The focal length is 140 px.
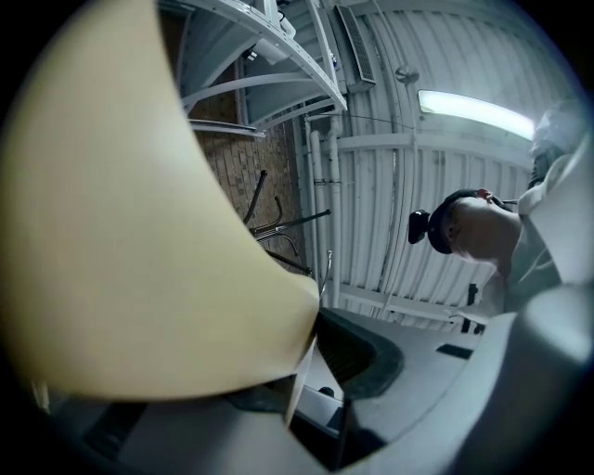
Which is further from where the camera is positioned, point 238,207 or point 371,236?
point 371,236

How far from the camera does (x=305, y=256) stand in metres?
1.84

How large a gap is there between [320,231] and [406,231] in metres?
1.00

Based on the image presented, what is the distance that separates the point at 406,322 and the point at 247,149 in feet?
9.87

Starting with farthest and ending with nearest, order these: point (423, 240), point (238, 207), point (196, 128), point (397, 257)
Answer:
point (397, 257), point (423, 240), point (238, 207), point (196, 128)

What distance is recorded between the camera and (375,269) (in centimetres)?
178.0

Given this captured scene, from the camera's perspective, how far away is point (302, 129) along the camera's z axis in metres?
1.38

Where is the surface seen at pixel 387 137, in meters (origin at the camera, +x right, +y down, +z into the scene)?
(0.824, -0.950, 1.006)

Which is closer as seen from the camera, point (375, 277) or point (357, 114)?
point (357, 114)

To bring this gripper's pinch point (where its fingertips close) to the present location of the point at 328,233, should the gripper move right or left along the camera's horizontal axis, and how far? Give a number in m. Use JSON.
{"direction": "right", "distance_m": 0.326}

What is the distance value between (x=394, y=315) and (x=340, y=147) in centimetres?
247.5

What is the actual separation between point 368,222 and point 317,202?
70.4 centimetres

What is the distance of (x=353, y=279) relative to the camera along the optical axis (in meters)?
2.04

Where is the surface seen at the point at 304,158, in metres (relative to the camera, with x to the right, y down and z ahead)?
(0.072, -0.961, 1.513)

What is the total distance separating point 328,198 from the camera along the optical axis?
1420 millimetres

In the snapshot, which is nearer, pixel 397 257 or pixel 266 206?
pixel 266 206

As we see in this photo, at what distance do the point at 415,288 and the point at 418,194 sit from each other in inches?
48.07

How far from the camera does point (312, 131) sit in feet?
3.95

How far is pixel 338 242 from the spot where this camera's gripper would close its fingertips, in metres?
1.46

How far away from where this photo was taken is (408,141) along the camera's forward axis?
920 millimetres

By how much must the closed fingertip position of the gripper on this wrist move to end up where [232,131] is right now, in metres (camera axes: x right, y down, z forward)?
(-0.408, -0.710, 0.567)

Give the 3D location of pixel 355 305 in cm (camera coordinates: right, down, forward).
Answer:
(98.2, 113.9, 219.0)

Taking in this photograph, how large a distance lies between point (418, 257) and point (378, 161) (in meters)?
1.22

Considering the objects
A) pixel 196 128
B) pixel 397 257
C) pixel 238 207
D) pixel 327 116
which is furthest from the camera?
pixel 397 257

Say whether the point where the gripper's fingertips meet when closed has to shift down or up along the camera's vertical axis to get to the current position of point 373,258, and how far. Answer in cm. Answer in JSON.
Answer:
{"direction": "down", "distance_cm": 19.7}

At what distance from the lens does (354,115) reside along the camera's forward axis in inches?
47.20

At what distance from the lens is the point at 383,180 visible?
1.34 metres
